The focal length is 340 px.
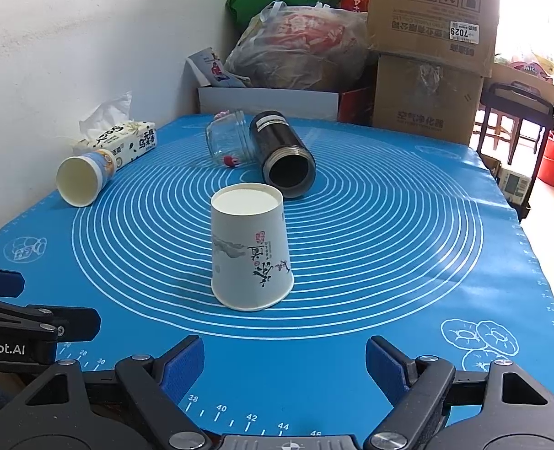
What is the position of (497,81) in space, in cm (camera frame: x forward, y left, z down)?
(63.3, -50.7, -35.6)

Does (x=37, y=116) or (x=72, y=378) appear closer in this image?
(x=72, y=378)

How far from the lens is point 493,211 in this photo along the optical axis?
1.301 ft

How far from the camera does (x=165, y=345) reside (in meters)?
0.222

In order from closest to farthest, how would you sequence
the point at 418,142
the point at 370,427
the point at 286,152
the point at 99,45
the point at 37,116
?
the point at 370,427 → the point at 286,152 → the point at 37,116 → the point at 99,45 → the point at 418,142

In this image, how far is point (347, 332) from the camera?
0.233m

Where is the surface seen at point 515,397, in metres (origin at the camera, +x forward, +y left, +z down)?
(0.068, -0.066, 0.045)

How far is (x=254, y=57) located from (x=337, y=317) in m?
0.732

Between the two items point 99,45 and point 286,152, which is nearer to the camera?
point 286,152

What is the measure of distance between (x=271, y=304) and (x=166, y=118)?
64.7cm

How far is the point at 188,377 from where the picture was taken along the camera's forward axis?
0.112 m

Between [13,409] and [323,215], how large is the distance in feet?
1.136

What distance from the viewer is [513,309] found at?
243mm

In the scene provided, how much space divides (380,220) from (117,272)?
277mm

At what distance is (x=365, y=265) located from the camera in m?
0.299

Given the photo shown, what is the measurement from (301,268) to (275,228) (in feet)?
0.246

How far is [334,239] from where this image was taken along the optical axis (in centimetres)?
33.5

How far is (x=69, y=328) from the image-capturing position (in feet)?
0.462

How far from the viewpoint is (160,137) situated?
0.650m

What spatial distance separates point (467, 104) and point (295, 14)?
1.517ft

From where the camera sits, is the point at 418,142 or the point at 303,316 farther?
the point at 418,142

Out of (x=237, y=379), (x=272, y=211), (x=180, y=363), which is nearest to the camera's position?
(x=180, y=363)

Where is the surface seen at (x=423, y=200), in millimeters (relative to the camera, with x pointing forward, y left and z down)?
(413, -188, -34)
